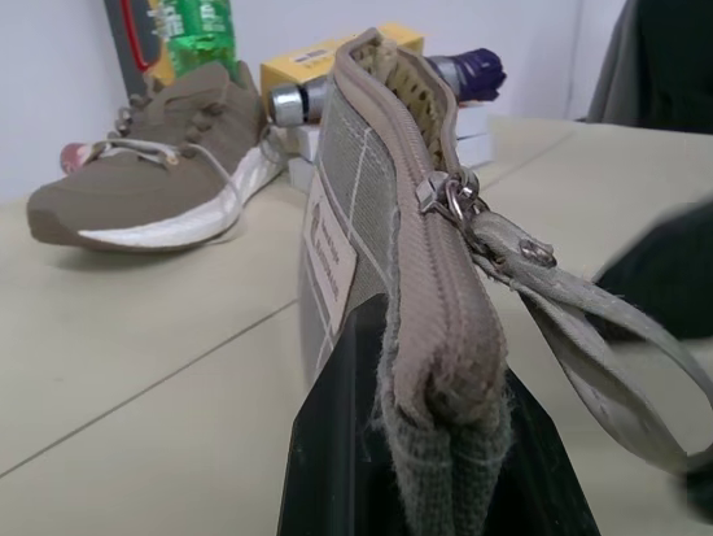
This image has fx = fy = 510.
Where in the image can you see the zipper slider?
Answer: 453,199
